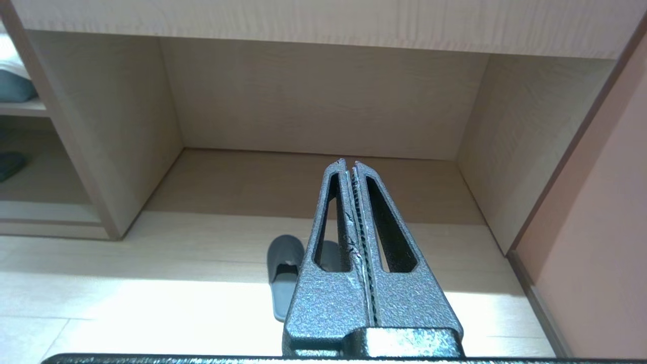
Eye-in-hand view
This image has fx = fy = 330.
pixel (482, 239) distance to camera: 103.9 cm
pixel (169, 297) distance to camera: 84.4 cm
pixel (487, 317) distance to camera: 83.0 cm
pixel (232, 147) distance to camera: 137.6 cm
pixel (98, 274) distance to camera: 88.6 cm
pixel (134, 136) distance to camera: 101.4 cm
